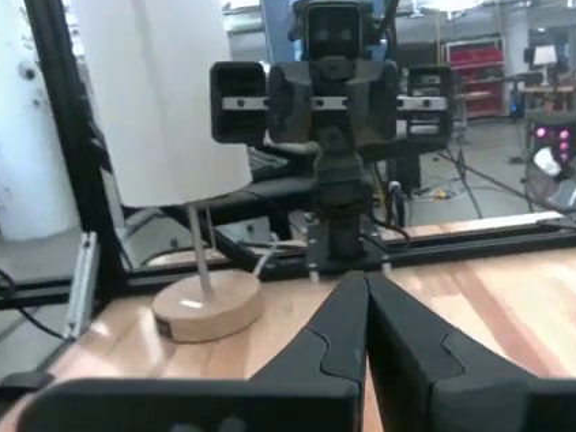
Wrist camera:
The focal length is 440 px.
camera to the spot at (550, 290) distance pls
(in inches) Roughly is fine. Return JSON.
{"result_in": 21}
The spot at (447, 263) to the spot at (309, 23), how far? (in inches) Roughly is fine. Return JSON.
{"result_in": 17}
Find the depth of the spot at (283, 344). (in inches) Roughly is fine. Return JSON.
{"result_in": 20}
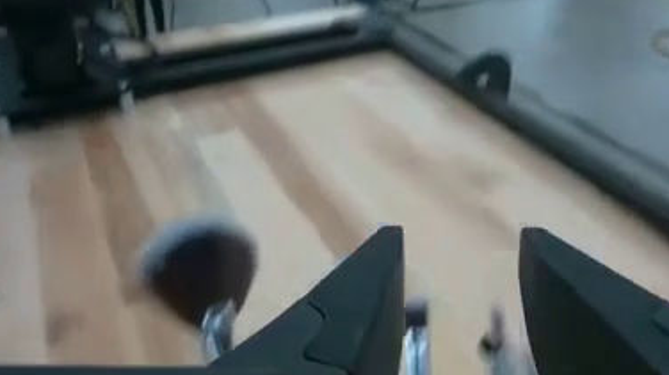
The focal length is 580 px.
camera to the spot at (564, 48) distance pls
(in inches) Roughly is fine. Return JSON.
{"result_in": 114}
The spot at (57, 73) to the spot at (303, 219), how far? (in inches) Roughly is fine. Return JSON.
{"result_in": 12}
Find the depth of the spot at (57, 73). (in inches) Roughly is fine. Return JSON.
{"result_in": 23}
